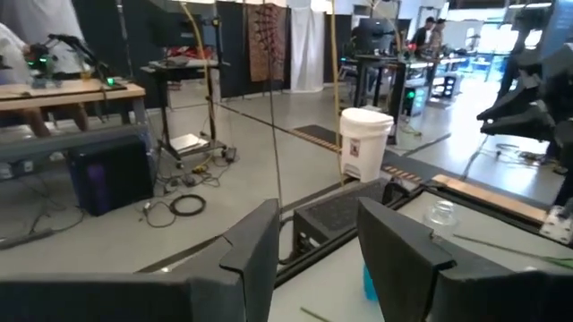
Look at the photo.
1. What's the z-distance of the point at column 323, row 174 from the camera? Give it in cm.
About 283.1 centimeters
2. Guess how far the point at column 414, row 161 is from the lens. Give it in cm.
About 309.8 centimeters
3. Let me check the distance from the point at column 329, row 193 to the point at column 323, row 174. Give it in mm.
About 355 millimeters
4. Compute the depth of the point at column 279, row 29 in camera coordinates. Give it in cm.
About 546.7 centimeters
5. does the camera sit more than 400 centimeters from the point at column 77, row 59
Nope
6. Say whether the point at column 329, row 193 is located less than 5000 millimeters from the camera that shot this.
Yep
